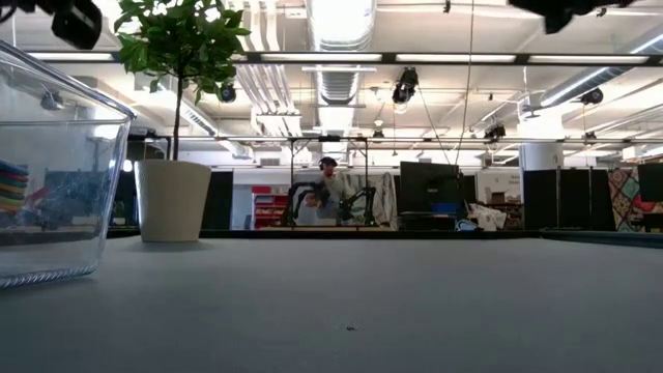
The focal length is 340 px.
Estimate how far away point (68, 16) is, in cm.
42.6
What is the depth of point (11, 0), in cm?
36.8
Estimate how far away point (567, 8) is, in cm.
46.8
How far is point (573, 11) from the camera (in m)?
0.478
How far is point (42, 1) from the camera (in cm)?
36.9
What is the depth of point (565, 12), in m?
0.484
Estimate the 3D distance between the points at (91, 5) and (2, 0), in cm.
9.8
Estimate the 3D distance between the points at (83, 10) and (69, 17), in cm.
3.1
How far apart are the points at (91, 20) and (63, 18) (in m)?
0.036
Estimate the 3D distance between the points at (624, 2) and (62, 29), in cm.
70.4
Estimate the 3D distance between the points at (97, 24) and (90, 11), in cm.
2.2
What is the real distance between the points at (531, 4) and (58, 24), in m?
0.606
